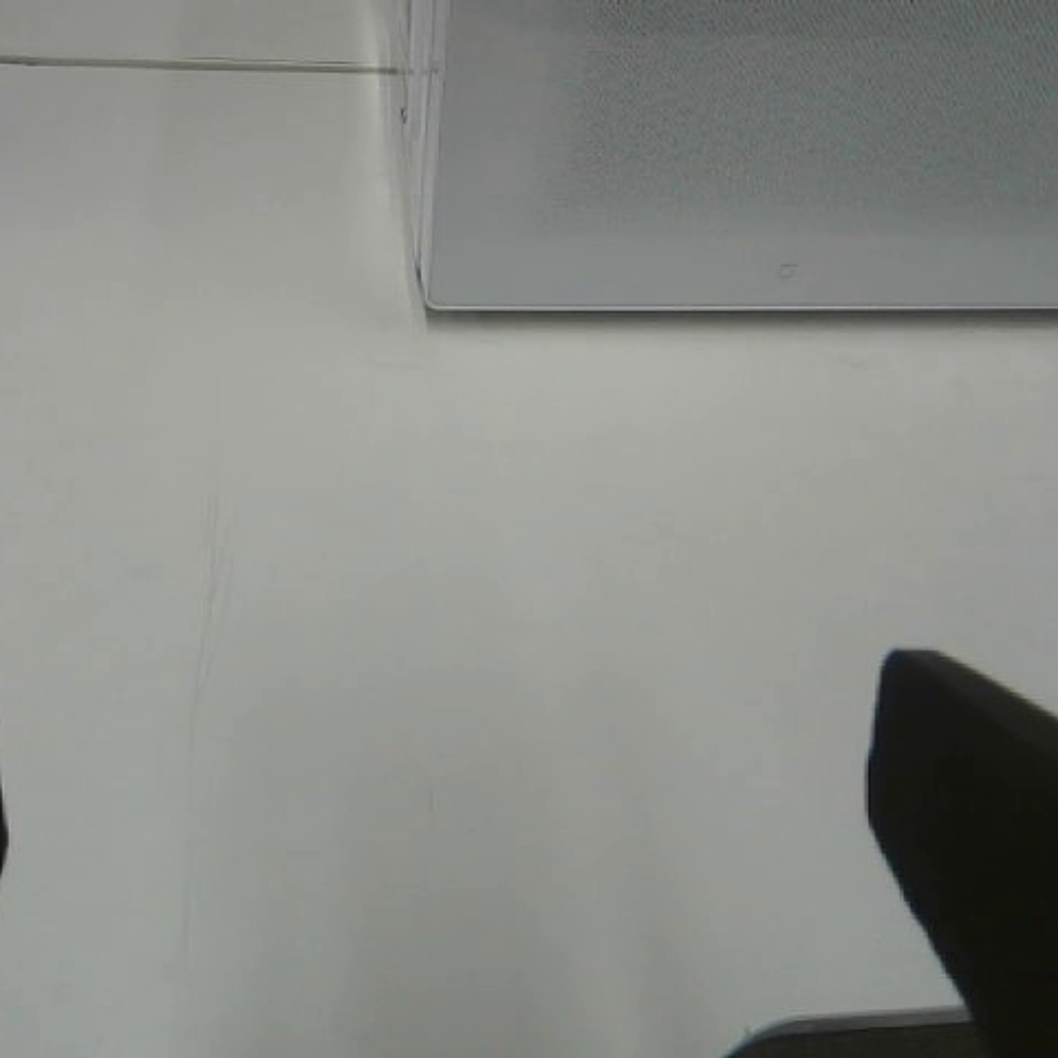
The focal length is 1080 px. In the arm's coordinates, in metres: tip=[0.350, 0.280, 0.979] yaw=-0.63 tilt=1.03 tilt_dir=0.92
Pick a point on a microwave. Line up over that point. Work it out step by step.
Microwave: pixel (609, 153)
Spot straight below the gripper: below the image
Error right in the image ≈ 0.081 m
Error up in the image ≈ 0.350 m
Image right, in the arm's axes = (cos(yaw), sin(yaw)) = (cos(-0.63), sin(-0.63)) = (0.808, -0.589)
Image up, in the arm's axes = (-sin(yaw), cos(yaw)) = (0.589, 0.808)
Move = error right × image right + error up × image up = 0.081 × (0.808, -0.589) + 0.350 × (0.589, 0.808) = (0.272, 0.235) m
New position = tip + move = (0.350, 0.280) + (0.272, 0.235) = (0.622, 0.515) m
Distance to move = √(0.272² + 0.235²) = 0.359 m
Lined up before moving (within 0.02 m)? 0.359 ≥ 0.02, so no
